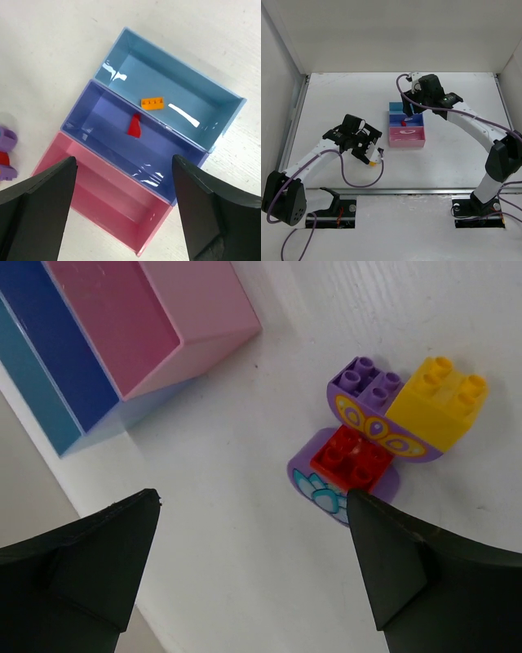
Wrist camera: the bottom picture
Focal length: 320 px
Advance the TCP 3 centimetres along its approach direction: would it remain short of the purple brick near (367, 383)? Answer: yes
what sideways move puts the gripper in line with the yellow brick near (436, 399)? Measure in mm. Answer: 80 millimetres to the right
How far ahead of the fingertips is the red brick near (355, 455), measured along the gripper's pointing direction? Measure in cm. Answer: 2.2 centimetres
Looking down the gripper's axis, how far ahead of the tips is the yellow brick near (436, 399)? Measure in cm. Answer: 2.3 centimetres
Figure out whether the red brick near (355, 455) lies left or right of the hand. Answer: right
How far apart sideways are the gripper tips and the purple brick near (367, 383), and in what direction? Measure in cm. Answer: 6.1 centimetres to the right
